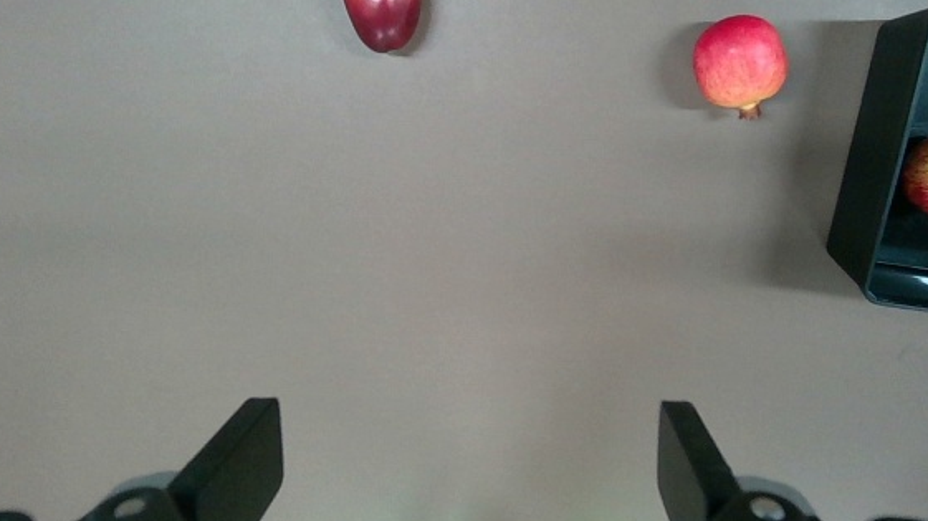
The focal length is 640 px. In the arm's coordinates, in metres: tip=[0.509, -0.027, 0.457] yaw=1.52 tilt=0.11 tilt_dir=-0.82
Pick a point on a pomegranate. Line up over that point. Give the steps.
Pomegranate: at (738, 57)
Where the gripper would land: (536, 175)
Offset right in the image ≈ 0.168 m
Offset up in the image ≈ 0.107 m
Image right, in the arm's axes = (cos(yaw), sin(yaw)) = (cos(1.52), sin(1.52)) = (0.051, 0.999)
Image up, in the arm's axes = (-sin(yaw), cos(yaw)) = (-0.999, 0.051)
Move = offset right · image right + offset up · image up = 0.168 · (0.051, 0.999) + 0.107 · (-0.999, 0.051) = (-0.098, 0.173) m
New position = tip + move = (0.509, -0.027) + (-0.098, 0.173) = (0.411, 0.146) m
Distance to move = √((-0.098)² + 0.173²) = 0.199 m
Lined up before moving (within 0.02 m)? 0.199 ≥ 0.02, so no
